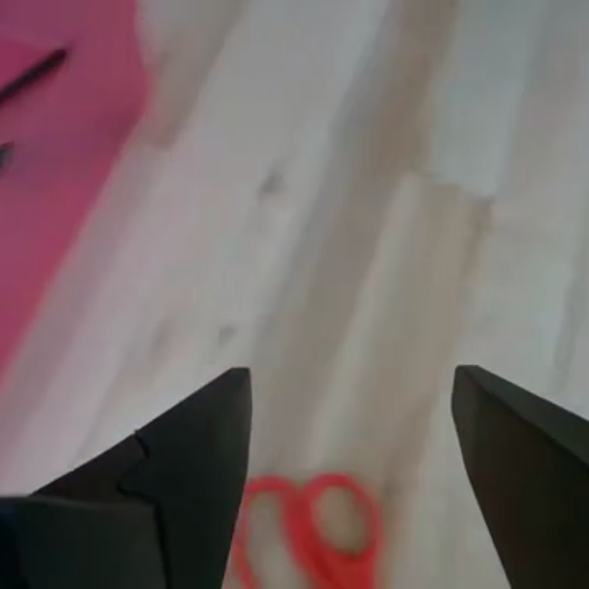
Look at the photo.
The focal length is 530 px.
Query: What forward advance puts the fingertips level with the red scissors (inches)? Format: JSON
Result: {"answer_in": 2.1}
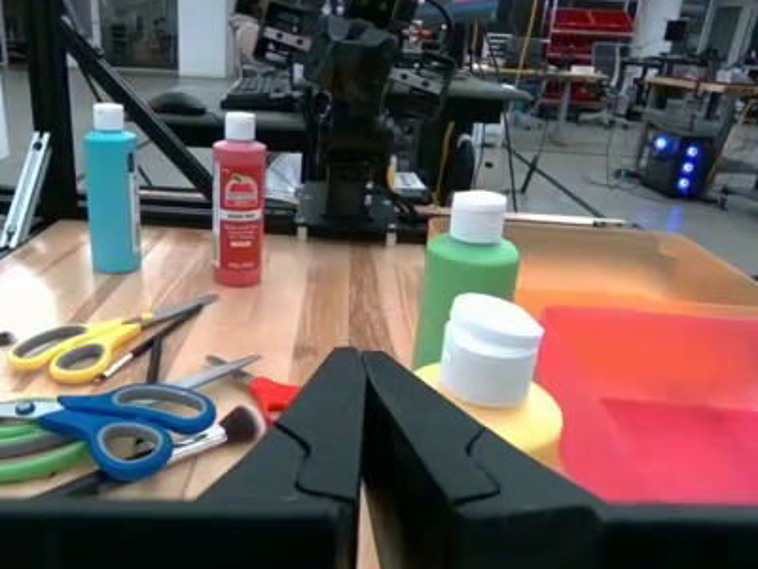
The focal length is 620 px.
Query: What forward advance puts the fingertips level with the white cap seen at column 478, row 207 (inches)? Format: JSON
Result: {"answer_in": 8.1}
